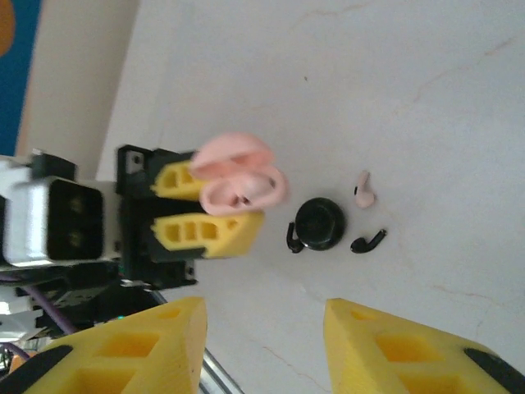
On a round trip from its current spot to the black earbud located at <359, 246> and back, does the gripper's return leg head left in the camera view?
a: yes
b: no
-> a
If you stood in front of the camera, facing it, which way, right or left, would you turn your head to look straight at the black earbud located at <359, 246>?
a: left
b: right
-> a
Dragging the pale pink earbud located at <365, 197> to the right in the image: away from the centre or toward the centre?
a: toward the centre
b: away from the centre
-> b
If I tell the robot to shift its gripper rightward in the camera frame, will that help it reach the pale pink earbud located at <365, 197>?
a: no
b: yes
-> b
